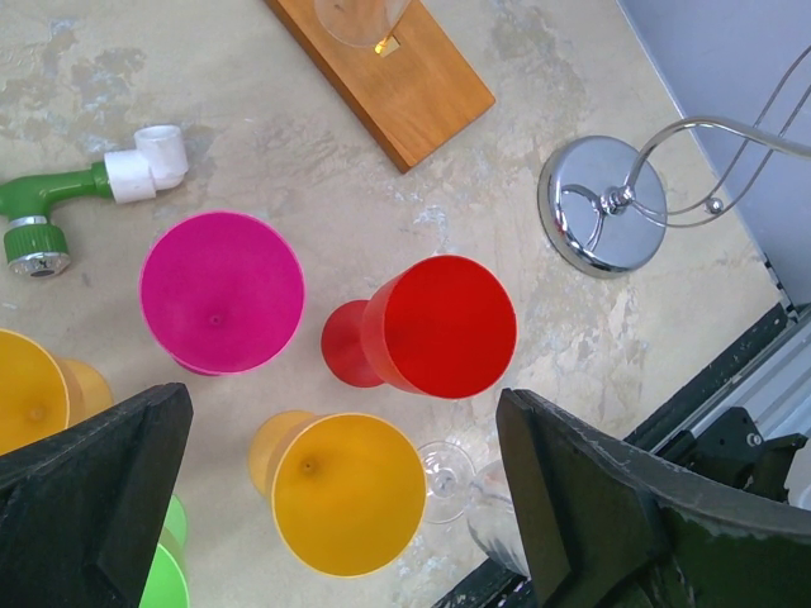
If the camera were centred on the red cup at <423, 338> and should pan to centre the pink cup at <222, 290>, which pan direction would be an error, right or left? right
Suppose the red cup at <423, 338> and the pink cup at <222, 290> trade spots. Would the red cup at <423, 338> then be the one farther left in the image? yes
